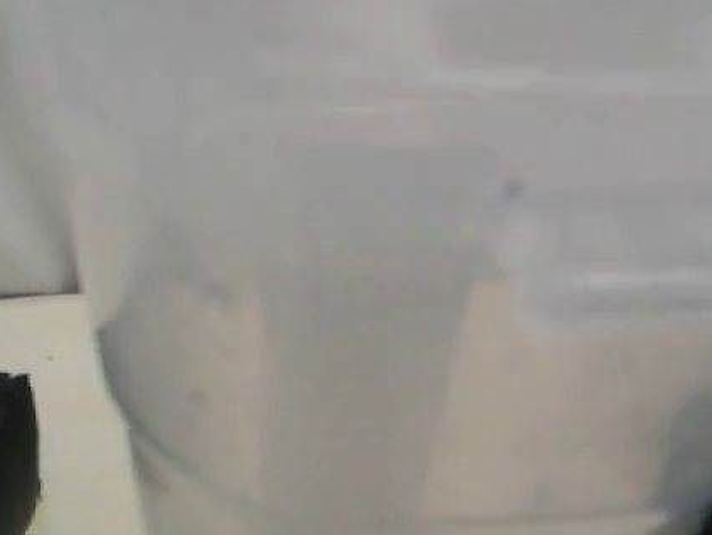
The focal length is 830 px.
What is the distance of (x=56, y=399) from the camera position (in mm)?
250

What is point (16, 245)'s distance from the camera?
27.3 cm

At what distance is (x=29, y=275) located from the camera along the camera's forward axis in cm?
28.2

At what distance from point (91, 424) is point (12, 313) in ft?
0.194

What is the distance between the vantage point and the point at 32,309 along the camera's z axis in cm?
27.9

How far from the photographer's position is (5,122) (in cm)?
24.5

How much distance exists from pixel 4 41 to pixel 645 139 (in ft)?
0.708

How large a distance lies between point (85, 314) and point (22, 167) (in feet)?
0.175

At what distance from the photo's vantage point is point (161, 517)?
8.77 inches

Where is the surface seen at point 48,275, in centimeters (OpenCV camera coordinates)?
(-10.4, 0.3, 28.4)

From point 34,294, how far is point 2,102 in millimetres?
73

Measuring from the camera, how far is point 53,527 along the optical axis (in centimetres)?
21.6

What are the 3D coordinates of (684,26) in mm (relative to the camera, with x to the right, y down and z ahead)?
(110, -81, 277)

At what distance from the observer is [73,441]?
9.36 inches

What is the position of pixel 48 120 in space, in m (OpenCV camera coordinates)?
(-0.092, -0.044, 0.251)

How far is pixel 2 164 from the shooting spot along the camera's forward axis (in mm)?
254
